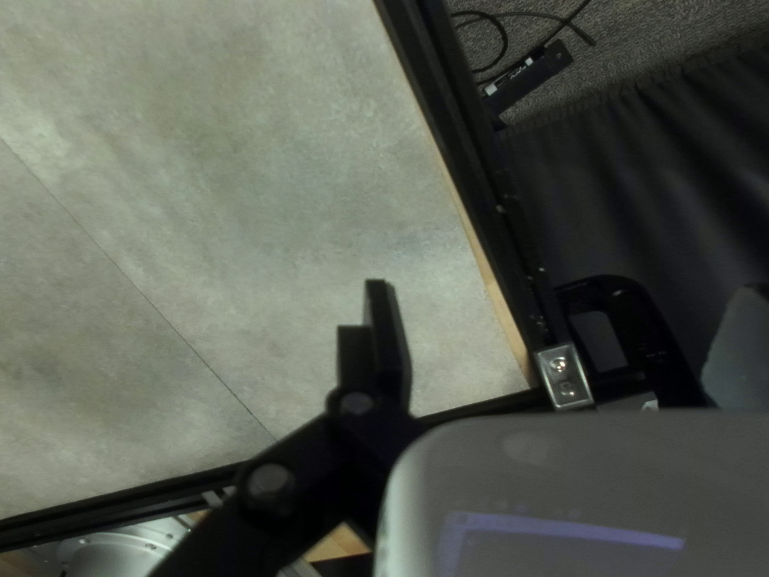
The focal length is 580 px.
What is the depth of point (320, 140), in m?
0.234
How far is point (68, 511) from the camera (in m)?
0.443
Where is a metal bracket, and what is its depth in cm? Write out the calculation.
Pixel: (563, 375)
Edge pixels: (544, 385), (583, 371)
Apparent size = √((583 - 544)² + (385 - 371)²) = 41 px
True size ≈ 2.0 cm
Depth = focal length × true size / apparent size = 580 × 2.0 / 41 = 28.3 cm
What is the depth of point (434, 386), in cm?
32.1
